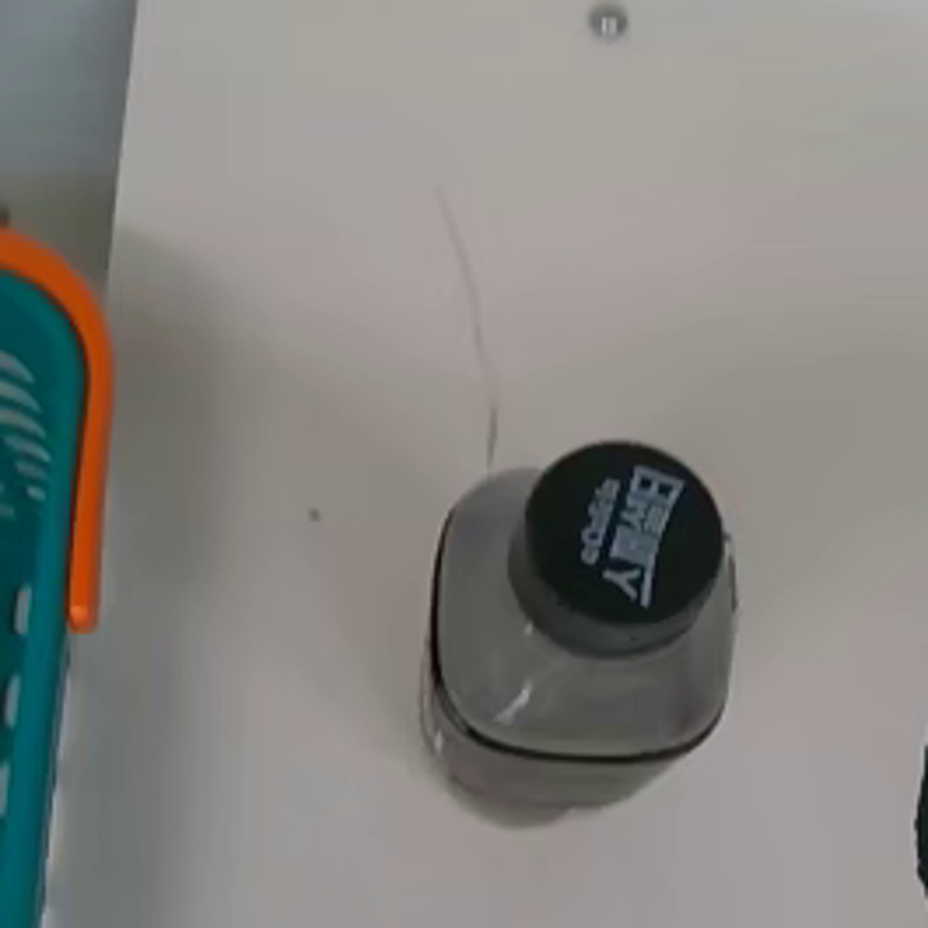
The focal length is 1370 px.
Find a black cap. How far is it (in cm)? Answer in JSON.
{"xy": [614, 551], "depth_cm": 25.6}
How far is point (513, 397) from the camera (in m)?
0.449
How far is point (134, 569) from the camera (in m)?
0.415
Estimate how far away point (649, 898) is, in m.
0.400
